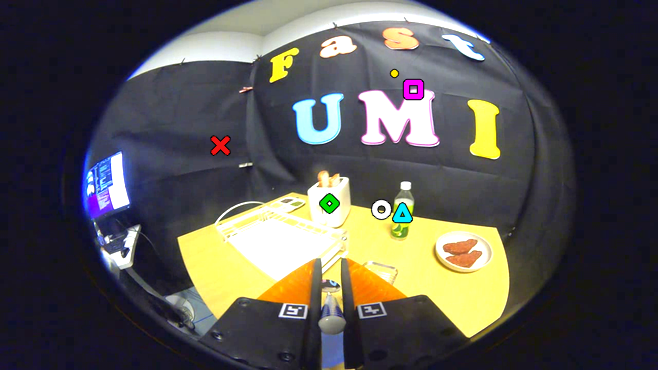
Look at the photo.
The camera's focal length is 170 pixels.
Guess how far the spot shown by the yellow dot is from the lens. Around 523 mm.
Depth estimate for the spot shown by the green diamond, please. Roughly 557 mm from the viewpoint.
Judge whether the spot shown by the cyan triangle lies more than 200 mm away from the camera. yes
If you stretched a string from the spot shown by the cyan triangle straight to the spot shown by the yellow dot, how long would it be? They're about 677 mm apart.
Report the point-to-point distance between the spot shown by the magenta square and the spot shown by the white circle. Best guess: 666 mm.
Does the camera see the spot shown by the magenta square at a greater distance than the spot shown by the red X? no
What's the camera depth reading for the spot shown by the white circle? Close to 797 mm.
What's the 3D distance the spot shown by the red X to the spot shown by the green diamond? Around 904 mm.
